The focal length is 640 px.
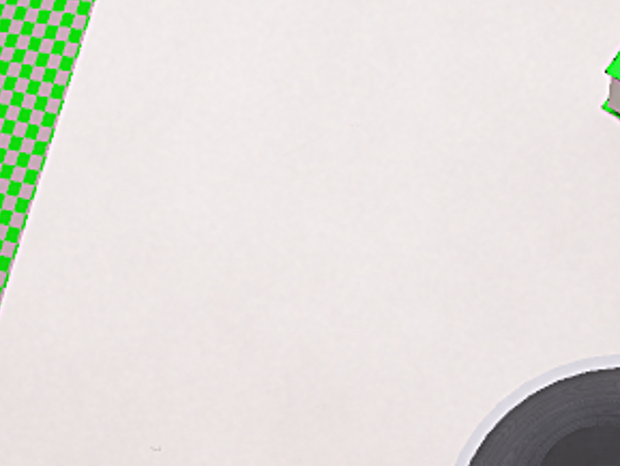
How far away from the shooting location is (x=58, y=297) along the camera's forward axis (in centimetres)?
34.2

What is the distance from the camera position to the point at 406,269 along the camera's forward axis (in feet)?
0.91

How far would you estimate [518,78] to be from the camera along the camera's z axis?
0.28 m

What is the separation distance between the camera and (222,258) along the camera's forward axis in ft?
1.03

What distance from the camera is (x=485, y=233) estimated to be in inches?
10.54

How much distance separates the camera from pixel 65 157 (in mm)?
364
